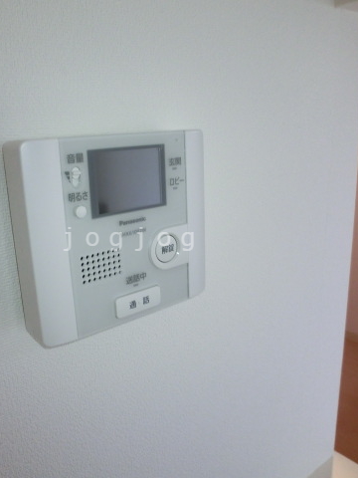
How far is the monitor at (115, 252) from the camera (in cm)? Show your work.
Edge pixels: (66, 136), (64, 345)
True size: about 17.8 cm
Size in pixels = sqrt((66 - 64)^2 + (345 - 136)^2) = 209 px
Focal length: about 390 px
Distance = focal length * true size / size in pixels = 390 * 17.8 / 209 = 33.2 cm
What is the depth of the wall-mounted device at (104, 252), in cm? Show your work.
Edge pixels: (82, 136), (82, 339)
True size: about 17.4 cm
Size in pixels = 339 - 136 = 203 px
Distance = focal length * true size / size in pixels = 390 * 17.4 / 203 = 33.4 cm
